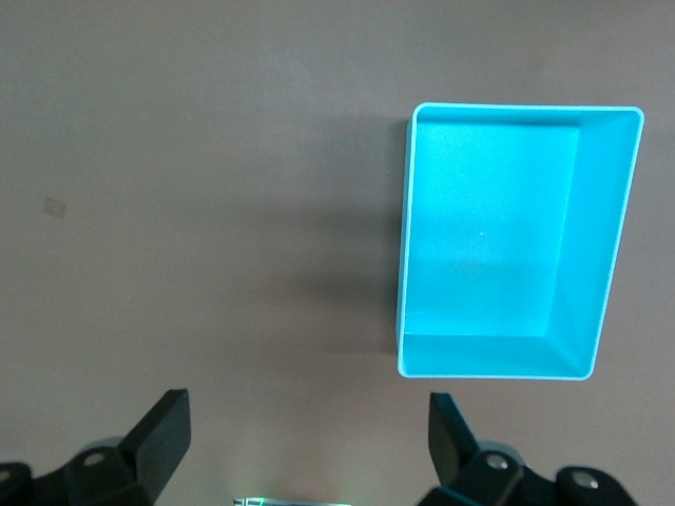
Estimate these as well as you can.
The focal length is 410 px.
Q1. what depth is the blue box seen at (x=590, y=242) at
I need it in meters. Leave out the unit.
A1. 0.49

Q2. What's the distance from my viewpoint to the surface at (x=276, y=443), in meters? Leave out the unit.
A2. 0.65

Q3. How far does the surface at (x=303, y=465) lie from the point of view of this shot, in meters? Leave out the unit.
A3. 0.65

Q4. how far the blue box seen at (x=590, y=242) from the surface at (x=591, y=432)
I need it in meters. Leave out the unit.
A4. 0.34

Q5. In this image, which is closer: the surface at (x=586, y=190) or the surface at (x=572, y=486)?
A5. surface at (x=572, y=486)

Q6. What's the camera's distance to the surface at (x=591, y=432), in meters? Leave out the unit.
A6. 0.63

